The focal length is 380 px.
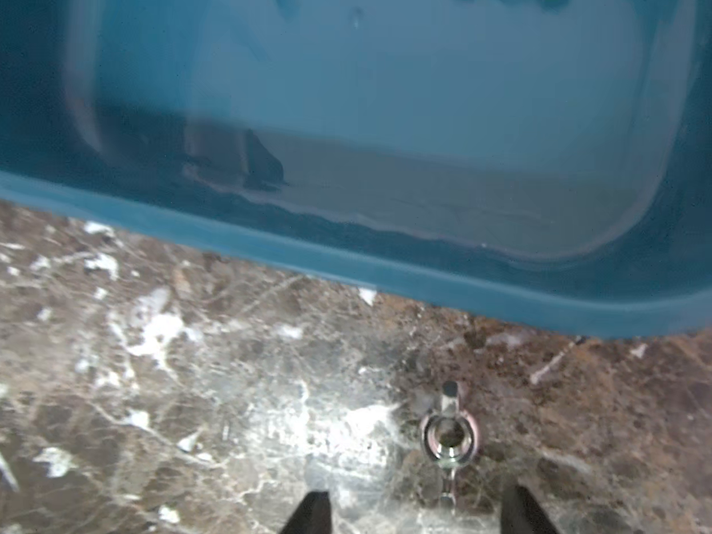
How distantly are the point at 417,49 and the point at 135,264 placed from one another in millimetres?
134

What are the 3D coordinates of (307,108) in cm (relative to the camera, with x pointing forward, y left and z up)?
(14.6, 1.6, 5.2)

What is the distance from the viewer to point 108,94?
0.168m

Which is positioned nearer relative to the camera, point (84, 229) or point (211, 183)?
point (211, 183)

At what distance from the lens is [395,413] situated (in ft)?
0.441

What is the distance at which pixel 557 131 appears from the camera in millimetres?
121

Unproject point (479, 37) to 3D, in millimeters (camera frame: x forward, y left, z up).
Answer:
(130, -42, 72)

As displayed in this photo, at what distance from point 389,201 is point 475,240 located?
0.032 metres

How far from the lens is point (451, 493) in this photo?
127 mm

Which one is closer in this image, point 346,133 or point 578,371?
point 578,371

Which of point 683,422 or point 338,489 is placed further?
point 338,489

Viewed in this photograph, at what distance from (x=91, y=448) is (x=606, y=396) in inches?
7.94

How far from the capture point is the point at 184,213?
0.269ft

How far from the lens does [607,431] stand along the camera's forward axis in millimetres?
114

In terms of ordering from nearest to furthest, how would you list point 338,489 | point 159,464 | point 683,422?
point 683,422 < point 338,489 < point 159,464

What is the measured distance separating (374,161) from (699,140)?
99mm

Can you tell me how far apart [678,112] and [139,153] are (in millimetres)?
187

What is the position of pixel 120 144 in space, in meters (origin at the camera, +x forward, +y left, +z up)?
(0.163, 0.088, 0.043)

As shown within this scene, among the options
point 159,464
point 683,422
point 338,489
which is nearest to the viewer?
point 683,422

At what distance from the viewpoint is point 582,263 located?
11.3cm

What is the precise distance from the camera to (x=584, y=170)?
0.387ft

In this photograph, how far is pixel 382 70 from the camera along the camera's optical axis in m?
0.139

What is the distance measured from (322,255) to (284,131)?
8.9 centimetres
